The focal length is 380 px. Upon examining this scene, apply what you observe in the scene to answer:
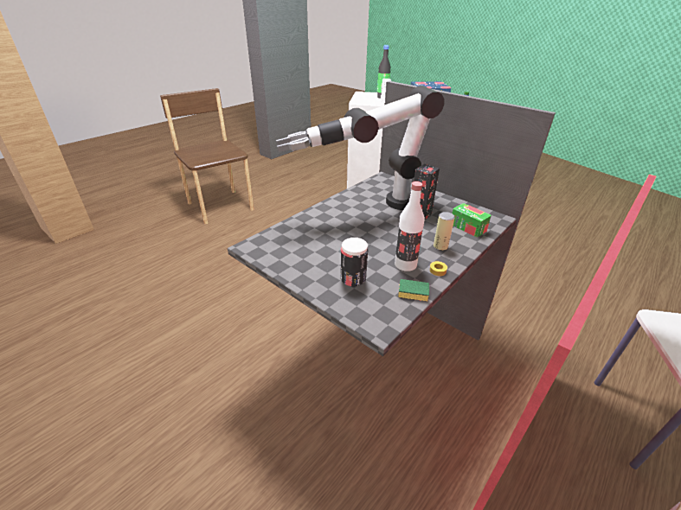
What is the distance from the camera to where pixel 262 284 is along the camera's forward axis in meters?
2.342

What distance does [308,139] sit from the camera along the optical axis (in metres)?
1.303

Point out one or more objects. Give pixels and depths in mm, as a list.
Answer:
- box (428, 187): 1461 mm
- can (444, 231): 1328 mm

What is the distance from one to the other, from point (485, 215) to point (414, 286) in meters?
0.487

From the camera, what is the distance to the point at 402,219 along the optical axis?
1.186 metres

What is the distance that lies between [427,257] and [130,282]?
189.0 cm

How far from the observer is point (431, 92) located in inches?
54.08

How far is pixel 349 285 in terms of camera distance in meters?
1.207

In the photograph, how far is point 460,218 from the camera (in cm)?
147.5

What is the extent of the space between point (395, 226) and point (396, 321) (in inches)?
20.54

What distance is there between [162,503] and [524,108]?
6.309 ft

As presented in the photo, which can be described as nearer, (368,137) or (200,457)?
(368,137)

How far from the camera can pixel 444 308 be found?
2.060 metres

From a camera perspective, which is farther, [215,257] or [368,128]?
[215,257]

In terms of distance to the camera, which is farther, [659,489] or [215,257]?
[215,257]

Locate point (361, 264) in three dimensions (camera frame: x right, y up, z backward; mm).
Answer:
(65, -30, -1161)

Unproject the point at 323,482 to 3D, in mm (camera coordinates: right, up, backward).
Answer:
(-63, -851, -1425)

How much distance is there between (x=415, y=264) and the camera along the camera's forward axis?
1.278m
